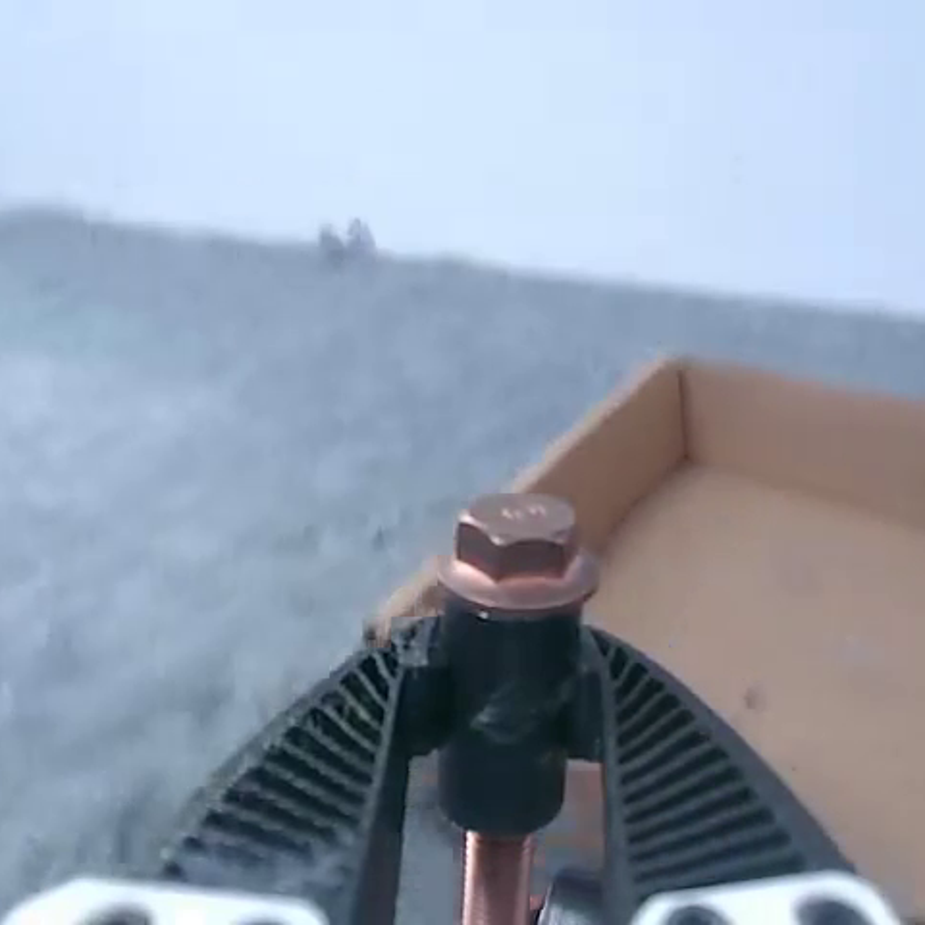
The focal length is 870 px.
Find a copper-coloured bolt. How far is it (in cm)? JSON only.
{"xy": [521, 563], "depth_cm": 10.8}
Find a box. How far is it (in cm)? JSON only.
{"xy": [906, 592], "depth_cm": 24.5}
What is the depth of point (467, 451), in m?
0.323
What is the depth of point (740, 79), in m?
0.372
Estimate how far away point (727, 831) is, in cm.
8.4
